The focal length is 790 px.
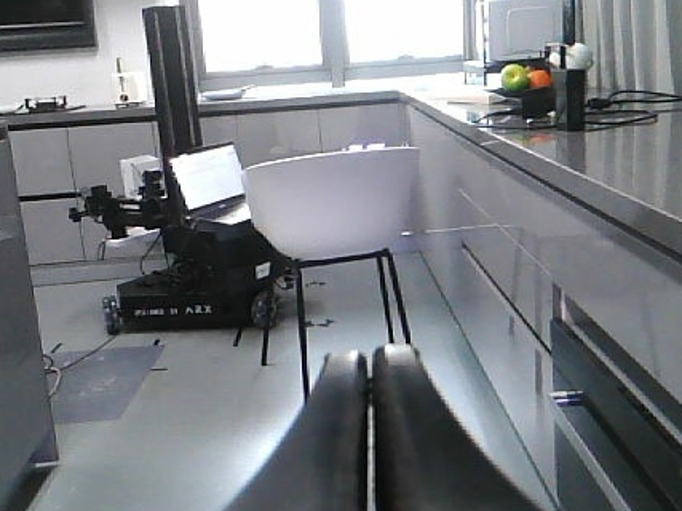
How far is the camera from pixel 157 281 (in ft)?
10.884

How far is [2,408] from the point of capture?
1.927m

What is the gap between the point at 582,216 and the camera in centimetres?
126.0

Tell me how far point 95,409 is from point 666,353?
2007 mm

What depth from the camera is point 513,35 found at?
3.146 metres

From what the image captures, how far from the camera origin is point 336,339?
9.851 feet

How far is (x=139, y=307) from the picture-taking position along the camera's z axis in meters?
3.242

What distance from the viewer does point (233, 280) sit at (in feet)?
10.402

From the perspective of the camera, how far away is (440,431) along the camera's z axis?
9.1cm

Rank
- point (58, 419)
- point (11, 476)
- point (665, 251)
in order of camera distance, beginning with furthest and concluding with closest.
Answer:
point (58, 419) > point (11, 476) > point (665, 251)

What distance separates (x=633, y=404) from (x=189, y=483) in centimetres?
128.3

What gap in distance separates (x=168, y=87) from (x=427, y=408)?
3.239 meters

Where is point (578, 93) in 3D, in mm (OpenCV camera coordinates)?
(544, -370, 1767)

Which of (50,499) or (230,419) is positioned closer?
(50,499)

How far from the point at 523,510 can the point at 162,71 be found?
325.8cm

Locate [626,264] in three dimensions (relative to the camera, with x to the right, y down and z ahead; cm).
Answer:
(39.6, 1.2, 108.5)

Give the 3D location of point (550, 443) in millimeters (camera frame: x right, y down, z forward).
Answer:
(446, 398, 1700)

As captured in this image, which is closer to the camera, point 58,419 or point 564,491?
point 564,491

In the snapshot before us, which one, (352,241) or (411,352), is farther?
(352,241)

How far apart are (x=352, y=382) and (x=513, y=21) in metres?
3.255

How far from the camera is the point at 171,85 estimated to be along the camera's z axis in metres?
3.183

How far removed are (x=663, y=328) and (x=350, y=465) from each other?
0.991 m

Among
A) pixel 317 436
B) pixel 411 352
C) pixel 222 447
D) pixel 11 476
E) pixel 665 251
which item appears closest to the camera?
pixel 317 436
